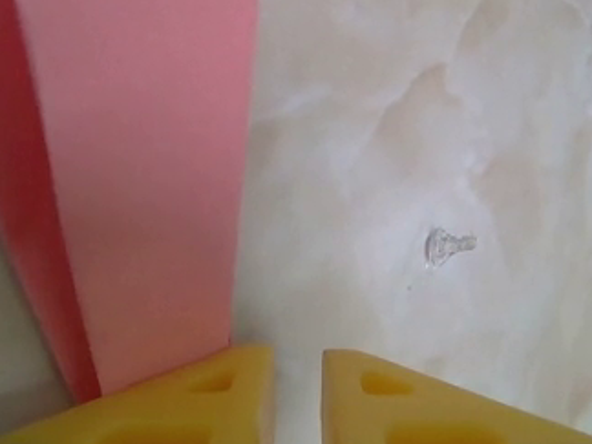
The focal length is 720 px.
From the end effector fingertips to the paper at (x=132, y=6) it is 5.3cm.
